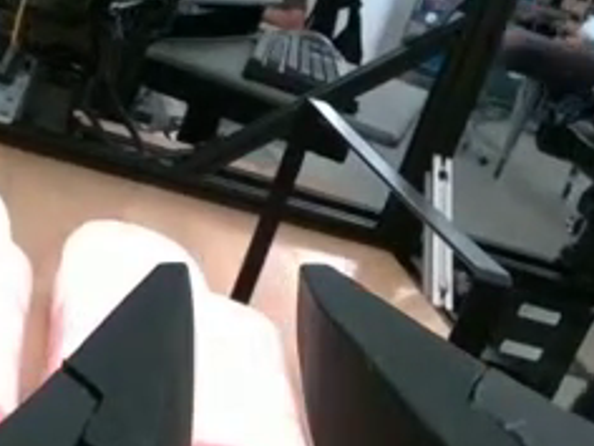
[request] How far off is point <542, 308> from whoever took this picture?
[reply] About 89.7 centimeters.
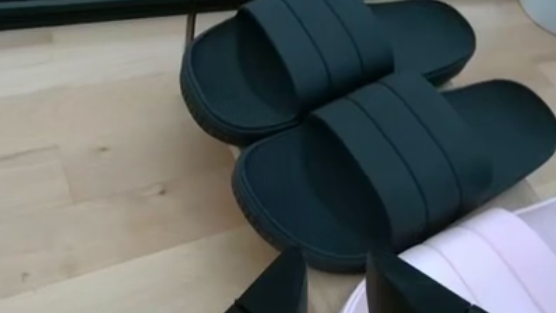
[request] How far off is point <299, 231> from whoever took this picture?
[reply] About 23.2 centimeters.
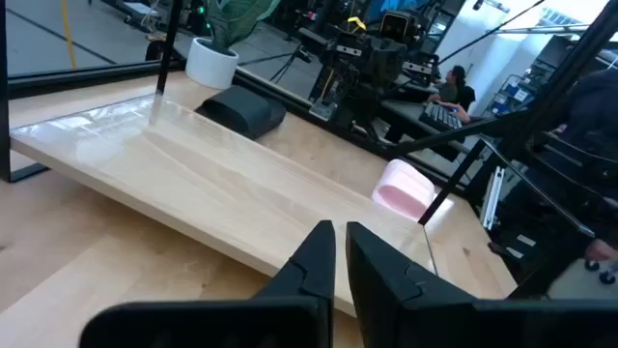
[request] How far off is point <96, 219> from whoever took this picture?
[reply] About 26.6 centimeters.
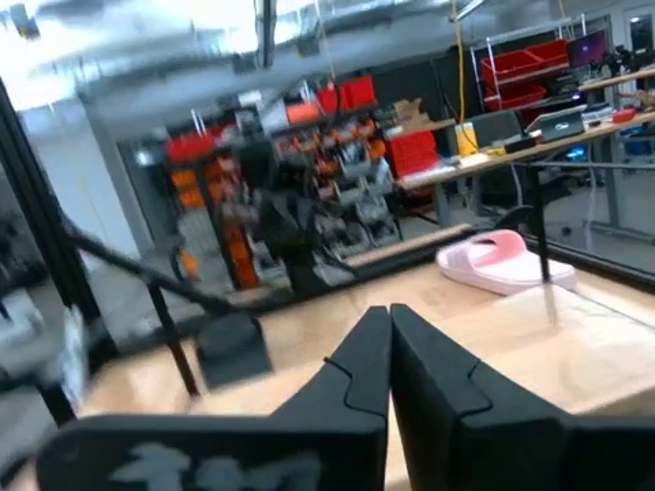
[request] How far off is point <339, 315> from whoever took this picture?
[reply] About 68.2 centimeters.
